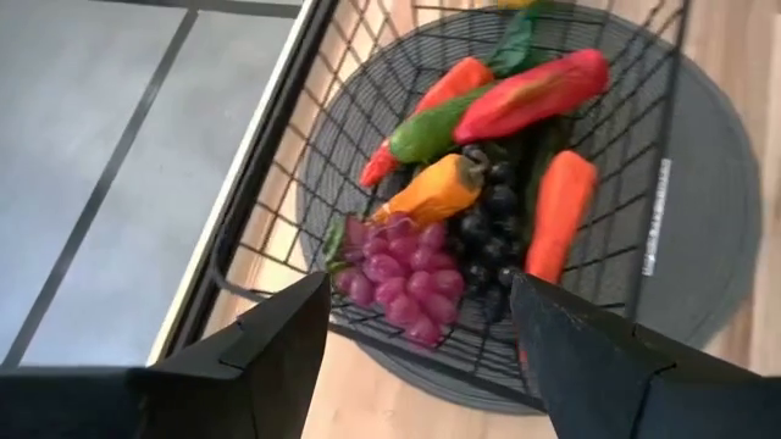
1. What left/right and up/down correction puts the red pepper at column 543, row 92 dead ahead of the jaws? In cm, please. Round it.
To aim the arm at the red pepper at column 543, row 92, jog it 10 centimeters right and 5 centimeters up.
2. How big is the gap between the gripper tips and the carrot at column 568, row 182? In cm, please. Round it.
Distance from the fingertips to the carrot at column 568, row 182: 19 centimeters.
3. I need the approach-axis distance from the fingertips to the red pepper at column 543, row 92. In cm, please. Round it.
The along-axis distance from the fingertips to the red pepper at column 543, row 92 works out to 20 centimeters.
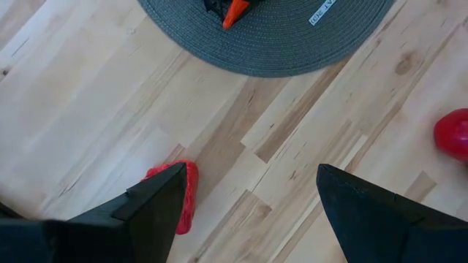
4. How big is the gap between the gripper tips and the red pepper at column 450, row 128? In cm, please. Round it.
Distance from the fingertips to the red pepper at column 450, row 128: 32 centimeters.
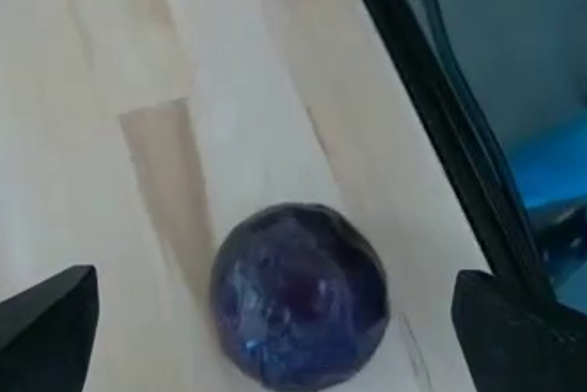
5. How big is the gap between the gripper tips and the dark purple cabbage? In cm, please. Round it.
Distance from the fingertips to the dark purple cabbage: 7 centimeters.
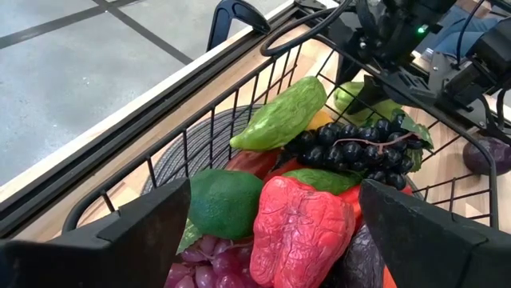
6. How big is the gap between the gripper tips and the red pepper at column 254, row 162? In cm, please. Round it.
Distance from the fingertips to the red pepper at column 254, row 162: 14 centimeters.
